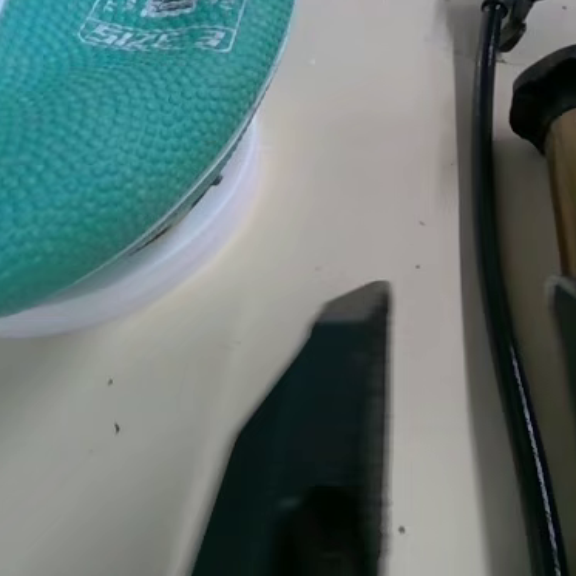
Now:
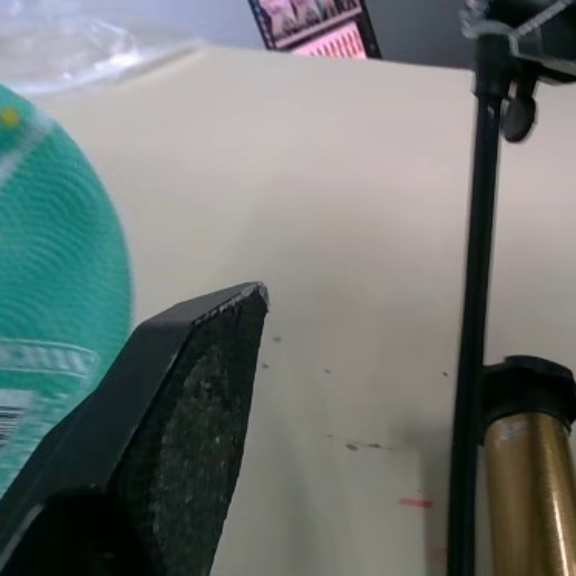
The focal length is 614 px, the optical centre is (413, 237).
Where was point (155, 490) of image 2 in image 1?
on the gripper
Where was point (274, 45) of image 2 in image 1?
out of view
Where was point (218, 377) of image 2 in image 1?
on the gripper
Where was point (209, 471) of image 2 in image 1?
on the gripper
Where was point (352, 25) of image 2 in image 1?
out of view
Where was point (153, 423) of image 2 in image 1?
on the gripper
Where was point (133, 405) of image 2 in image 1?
on the gripper
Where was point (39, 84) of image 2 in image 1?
out of view
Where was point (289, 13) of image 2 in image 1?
out of view
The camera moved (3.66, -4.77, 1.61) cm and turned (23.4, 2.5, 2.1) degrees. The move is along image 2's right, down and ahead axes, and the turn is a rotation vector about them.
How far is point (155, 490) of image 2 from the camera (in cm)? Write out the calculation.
Same point in image 1: it moves with the camera, so can't triangulate
Depth ≈ 6.0 cm
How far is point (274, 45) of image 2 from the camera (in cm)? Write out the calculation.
Same point in image 1: out of view, so can't triangulate
Depth ≈ 85.5 cm
